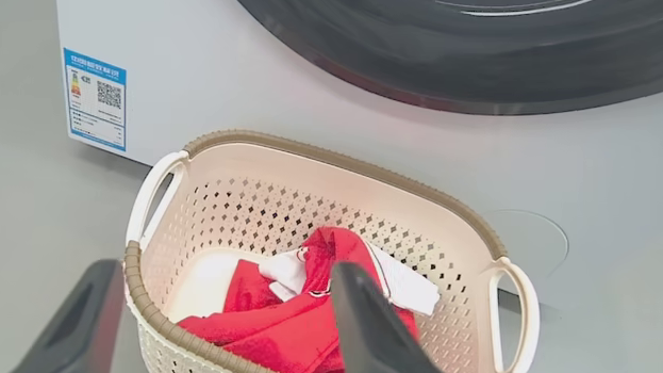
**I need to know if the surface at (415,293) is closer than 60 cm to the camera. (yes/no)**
Yes.

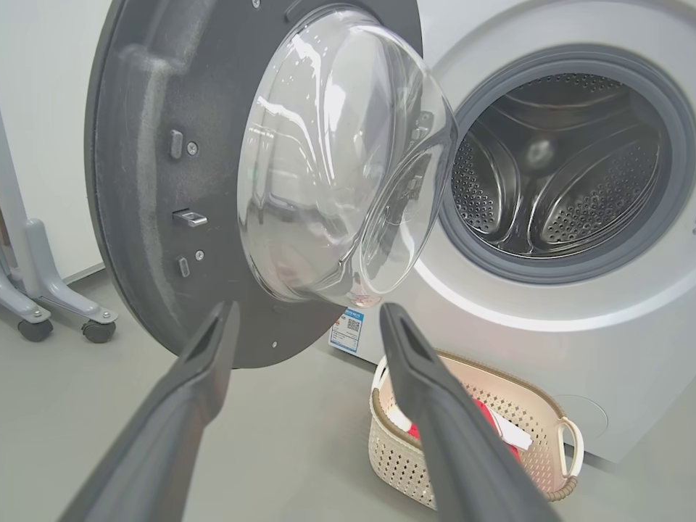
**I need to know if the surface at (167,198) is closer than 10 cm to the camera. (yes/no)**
No.

